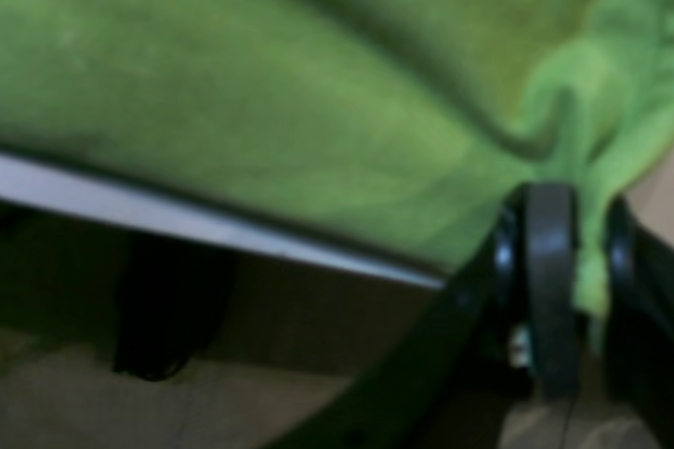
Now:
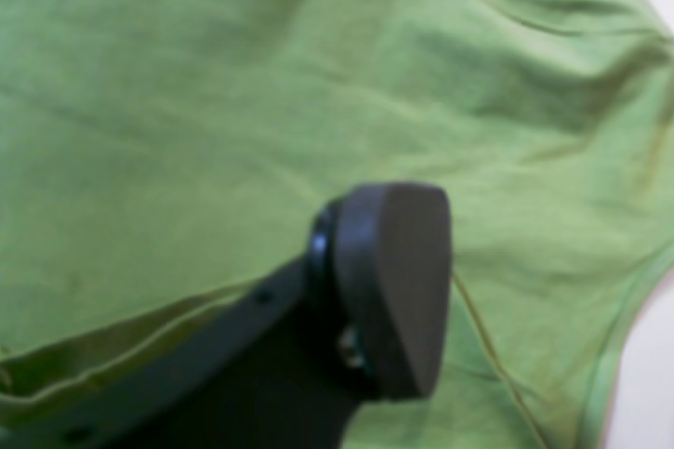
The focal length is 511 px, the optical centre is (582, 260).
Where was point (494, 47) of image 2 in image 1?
out of view
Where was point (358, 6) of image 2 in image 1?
out of view
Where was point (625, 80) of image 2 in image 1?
out of view
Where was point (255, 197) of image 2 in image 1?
out of view
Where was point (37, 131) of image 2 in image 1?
out of view
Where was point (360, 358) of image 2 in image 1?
on the gripper
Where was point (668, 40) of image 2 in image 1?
out of view
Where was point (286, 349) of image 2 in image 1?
on the gripper
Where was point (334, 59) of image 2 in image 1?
out of view
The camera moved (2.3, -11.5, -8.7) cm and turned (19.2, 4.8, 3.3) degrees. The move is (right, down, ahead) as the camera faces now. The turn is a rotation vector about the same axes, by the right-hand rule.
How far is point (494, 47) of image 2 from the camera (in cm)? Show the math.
Match in image 1: out of view, so can't triangulate
Depth ≈ 21.0 cm
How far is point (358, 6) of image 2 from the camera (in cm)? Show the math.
Match in image 1: out of view, so can't triangulate
Depth ≈ 19.0 cm
